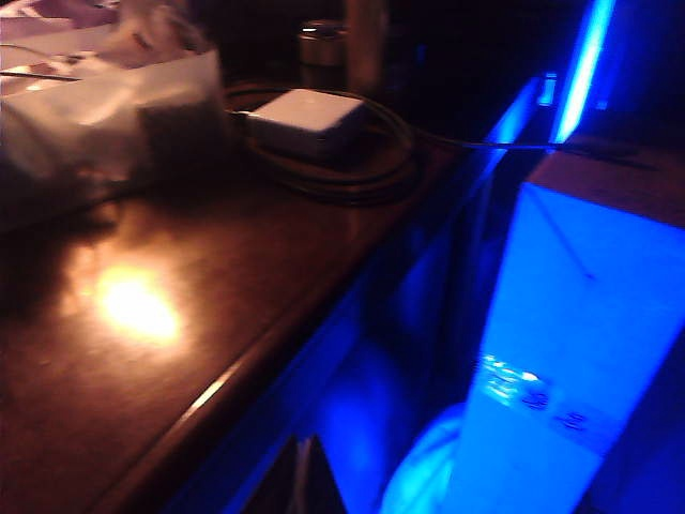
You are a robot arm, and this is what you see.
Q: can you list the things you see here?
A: a shiny brown tabletop, a white power adapter with a coiled cable, a pale container with stuff in it, a tall box with tape on it, and a glowing blue light strip.
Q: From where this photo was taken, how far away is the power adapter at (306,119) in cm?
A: approximately 40.7 cm
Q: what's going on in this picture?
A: it's a dim, blurry view of a dark wooden surface with a white adapter and a cable on it, next to a tall taped box lit up by bright blue light.
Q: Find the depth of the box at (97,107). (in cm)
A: approximately 32.9 cm
